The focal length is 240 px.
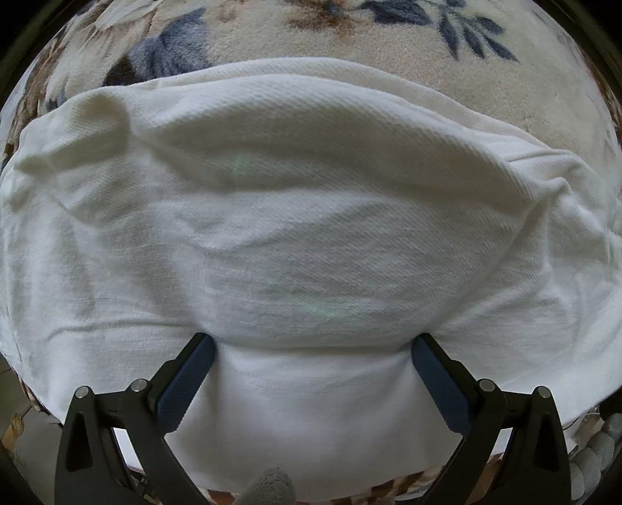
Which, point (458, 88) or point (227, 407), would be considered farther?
point (227, 407)

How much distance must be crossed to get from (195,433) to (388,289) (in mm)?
141

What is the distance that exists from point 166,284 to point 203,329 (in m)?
0.029

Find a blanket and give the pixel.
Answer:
[389, 51]

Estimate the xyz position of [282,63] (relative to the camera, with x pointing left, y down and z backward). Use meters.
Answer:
(0.013, -0.080, -0.070)

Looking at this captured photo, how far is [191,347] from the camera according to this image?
3.60 inches

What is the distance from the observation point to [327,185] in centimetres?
7.8

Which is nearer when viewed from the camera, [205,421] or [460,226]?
[460,226]

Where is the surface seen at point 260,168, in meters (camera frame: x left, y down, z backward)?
(0.018, -0.032, -0.076)

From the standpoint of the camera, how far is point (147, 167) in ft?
0.267

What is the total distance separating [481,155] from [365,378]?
0.373ft

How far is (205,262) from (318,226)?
0.163 feet

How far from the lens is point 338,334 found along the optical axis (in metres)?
0.099

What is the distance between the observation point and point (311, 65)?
0.230ft

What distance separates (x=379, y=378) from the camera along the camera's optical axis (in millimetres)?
109

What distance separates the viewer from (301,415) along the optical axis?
11.1 centimetres

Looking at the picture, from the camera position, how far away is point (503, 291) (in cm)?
9.5
